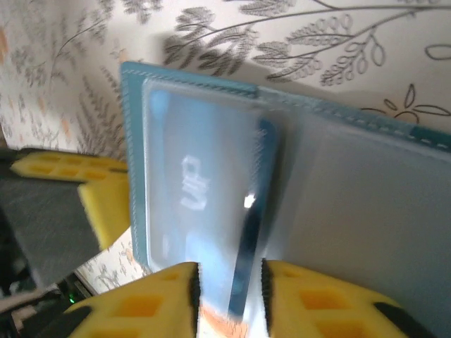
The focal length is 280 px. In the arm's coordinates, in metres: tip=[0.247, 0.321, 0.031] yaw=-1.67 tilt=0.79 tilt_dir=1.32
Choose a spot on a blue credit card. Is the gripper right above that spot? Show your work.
Blue credit card: at (197, 204)
Going straight down, the gripper lands at: (241, 266)
Offset right in the picture ~ -0.019 m
Offset up in the picture ~ 0.018 m
Picture right, in the arm's axes = (cos(yaw), sin(yaw)) = (cos(-1.67), sin(-1.67)) = (-0.099, -0.995)
Picture up, in the arm's axes = (-sin(yaw), cos(yaw)) = (0.995, -0.099)
Move = offset right * picture right + offset up * picture up = -0.019 * (-0.099, -0.995) + 0.018 * (0.995, -0.099) = (0.020, 0.017) m
Goal = tip + move = (0.247, 0.321) + (0.020, 0.017) = (0.267, 0.338) m
Length of the move = sqrt(0.020**2 + 0.017**2) = 0.026 m
Lined up (within 0.02 m)? 0.026 >= 0.02, so no
